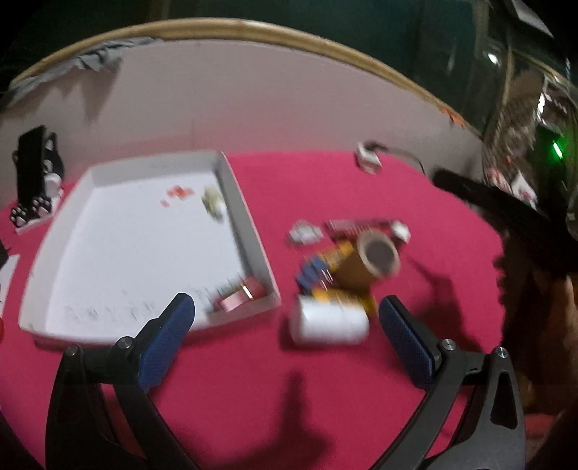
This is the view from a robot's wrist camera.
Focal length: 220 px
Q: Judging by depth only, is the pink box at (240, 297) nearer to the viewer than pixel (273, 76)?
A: yes
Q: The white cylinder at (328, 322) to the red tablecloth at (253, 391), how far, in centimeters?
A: approximately 7.9 centimeters
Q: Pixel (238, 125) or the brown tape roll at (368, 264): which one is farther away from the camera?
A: pixel (238, 125)
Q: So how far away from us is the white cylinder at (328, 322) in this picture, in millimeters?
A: approximately 157 millimeters
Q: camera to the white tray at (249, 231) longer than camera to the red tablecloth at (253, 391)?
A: yes
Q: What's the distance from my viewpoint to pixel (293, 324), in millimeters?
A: approximately 168 millimeters
